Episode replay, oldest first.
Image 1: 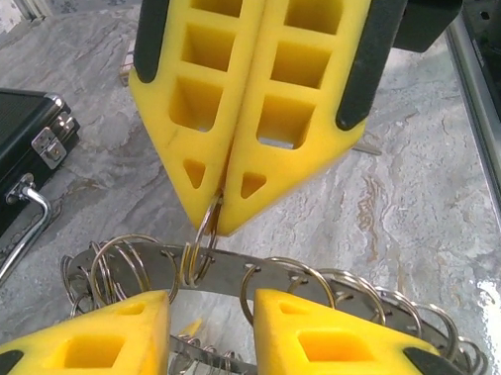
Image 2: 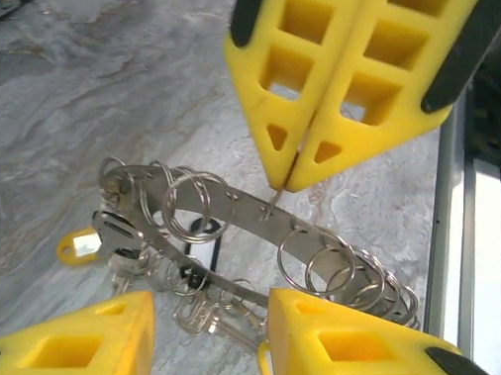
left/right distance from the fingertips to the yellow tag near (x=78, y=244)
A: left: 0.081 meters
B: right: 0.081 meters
A

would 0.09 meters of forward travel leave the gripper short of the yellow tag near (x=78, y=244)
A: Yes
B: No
A

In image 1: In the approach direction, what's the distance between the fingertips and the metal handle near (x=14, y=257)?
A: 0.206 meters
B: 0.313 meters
A

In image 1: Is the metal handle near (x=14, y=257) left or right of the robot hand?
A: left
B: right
A

